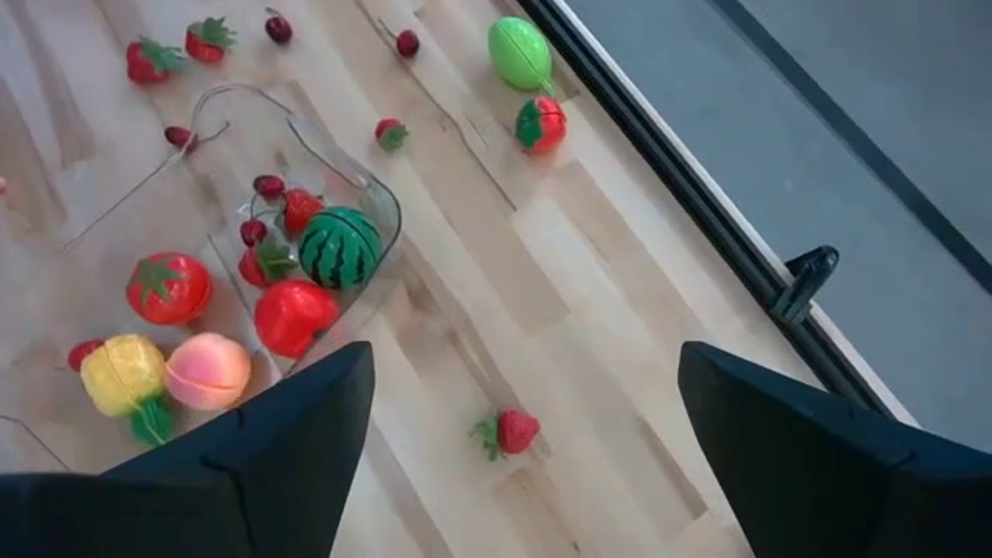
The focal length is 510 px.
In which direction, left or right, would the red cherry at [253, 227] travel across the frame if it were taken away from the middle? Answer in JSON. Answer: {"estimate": "left"}
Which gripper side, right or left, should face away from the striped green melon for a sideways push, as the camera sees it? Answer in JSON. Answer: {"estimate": "right"}
